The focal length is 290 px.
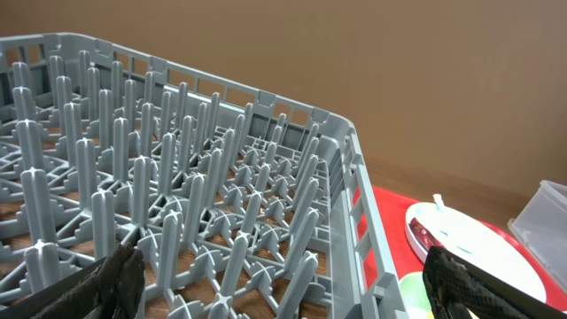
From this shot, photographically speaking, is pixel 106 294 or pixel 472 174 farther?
pixel 472 174

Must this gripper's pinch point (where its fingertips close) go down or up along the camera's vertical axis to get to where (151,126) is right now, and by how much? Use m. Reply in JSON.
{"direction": "up", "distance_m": 0.076}

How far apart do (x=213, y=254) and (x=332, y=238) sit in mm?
140

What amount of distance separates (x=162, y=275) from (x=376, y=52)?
51.6 centimetres

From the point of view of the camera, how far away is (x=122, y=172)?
0.316m

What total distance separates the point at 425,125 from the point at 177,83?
1.666 ft

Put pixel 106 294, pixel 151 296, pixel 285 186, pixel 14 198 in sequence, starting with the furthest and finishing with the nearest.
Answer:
pixel 285 186 → pixel 14 198 → pixel 151 296 → pixel 106 294

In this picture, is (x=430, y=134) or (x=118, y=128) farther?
(x=430, y=134)

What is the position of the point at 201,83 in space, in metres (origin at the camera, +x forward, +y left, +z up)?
(0.482, 0.139, 0.129)

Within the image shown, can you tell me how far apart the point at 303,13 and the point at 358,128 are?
0.850 feet

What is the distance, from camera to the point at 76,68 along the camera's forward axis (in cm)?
45.2

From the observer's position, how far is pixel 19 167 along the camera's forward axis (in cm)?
29.4

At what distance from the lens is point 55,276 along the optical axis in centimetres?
16.8

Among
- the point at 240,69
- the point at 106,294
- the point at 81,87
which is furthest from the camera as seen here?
the point at 240,69

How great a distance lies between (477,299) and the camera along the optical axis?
6.9cm

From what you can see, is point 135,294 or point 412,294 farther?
point 412,294

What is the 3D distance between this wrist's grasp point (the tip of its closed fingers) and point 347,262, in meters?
0.191

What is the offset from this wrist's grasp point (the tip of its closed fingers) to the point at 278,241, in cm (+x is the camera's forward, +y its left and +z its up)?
(22.6, 0.5, -5.7)

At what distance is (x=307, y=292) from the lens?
0.882 feet

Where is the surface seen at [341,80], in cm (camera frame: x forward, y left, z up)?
(57.7, -11.5, 16.1)

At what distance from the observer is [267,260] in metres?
0.291

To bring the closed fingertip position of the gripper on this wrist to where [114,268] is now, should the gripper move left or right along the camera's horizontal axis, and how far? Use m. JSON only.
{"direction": "left", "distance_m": 0.047}

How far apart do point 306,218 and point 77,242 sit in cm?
20.4

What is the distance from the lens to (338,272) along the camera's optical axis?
0.281 m

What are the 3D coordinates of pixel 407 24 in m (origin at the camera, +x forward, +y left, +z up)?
(0.522, -0.226, 0.249)

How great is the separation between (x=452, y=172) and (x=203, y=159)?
1.915 ft

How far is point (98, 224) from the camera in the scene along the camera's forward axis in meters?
0.210
